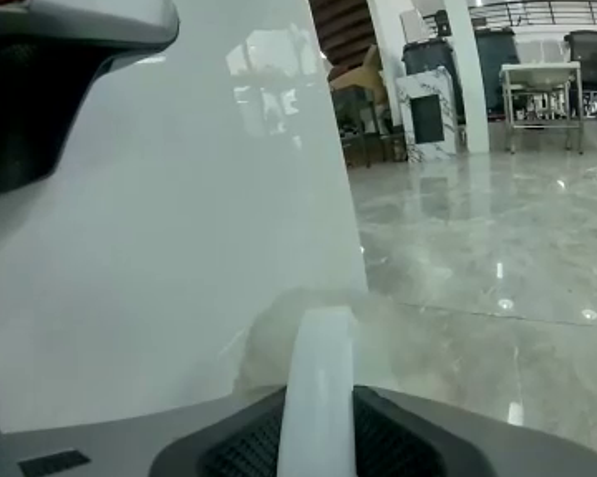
nearest to cam (the spot at pixel (375, 60)|the spot at pixel (476, 138)):
The spot at pixel (476, 138).
estimated depth of the spot at pixel (360, 187):
1.6 m.
the spot at pixel (481, 292) → the spot at pixel (476, 138) length:
2.5 m.
the spot at pixel (536, 219) camera distance:
0.5 m.
